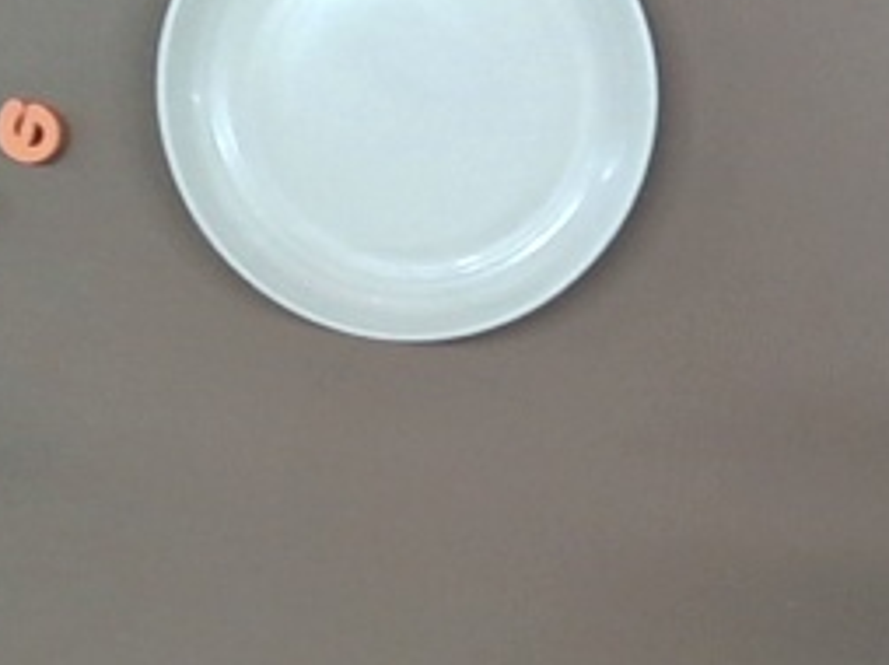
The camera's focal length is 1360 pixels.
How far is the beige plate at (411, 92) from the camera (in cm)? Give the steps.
Physical size ≈ 20.0 cm
Edge pixels: (159, 92), (659, 92)
Size in pixels = 659 − 159 = 500 px
Distance from the camera = focal length × physical size ÷ size in pixels = 1360 × 20.0 ÷ 500 = 54.4 cm
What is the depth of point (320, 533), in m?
0.597
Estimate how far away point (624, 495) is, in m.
0.595
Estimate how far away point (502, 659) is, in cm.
60.8
